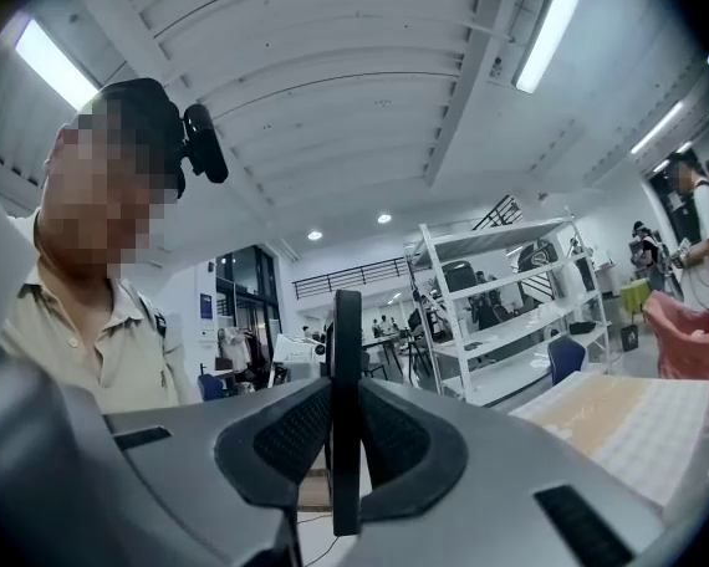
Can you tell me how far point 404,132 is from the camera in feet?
4.729

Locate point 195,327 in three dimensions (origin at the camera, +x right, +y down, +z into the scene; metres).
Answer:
(-2.684, 0.745, 2.536)

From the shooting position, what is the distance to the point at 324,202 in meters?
2.098

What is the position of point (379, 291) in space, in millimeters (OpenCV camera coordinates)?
(965, 305, 7034)

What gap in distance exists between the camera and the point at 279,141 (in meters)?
1.273

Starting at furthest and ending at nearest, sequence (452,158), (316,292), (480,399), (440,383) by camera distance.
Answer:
(316,292), (452,158), (440,383), (480,399)

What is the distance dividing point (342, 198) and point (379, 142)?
76.3cm

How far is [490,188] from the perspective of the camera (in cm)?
210.6

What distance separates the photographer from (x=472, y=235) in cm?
134.7

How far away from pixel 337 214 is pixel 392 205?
653mm

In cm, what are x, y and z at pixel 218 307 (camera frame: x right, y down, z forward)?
(-321.5, 56.7, 379.7)

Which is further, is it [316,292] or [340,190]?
[316,292]

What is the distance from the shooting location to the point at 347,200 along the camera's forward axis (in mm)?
2100

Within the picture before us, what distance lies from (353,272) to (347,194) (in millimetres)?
5305

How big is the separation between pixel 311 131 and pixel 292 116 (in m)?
0.205

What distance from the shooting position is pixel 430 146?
163.0 cm

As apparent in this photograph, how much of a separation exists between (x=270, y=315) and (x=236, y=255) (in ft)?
7.426

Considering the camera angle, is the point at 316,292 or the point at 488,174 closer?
the point at 488,174

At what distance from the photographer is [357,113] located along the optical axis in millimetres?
1206

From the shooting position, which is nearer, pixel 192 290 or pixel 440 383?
pixel 440 383

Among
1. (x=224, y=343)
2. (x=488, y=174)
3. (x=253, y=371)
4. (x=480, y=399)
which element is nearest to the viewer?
(x=480, y=399)

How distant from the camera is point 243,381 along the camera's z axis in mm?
3625

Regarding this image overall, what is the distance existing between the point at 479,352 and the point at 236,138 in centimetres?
243.4
